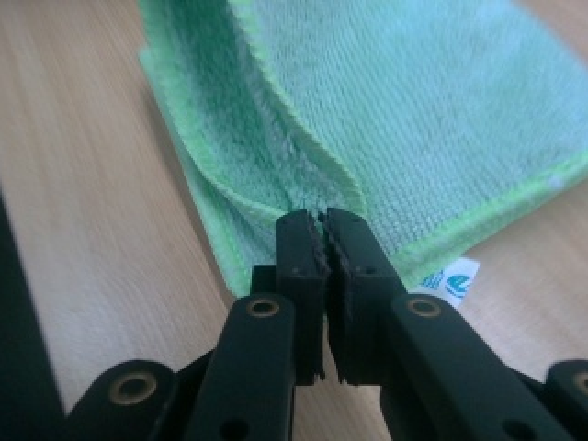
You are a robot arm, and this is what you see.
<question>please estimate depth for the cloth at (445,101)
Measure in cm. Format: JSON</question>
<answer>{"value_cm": 12.5}</answer>
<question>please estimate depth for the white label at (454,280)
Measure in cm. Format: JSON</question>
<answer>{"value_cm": 10.3}</answer>
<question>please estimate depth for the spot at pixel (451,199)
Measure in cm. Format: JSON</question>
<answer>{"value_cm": 10.7}</answer>
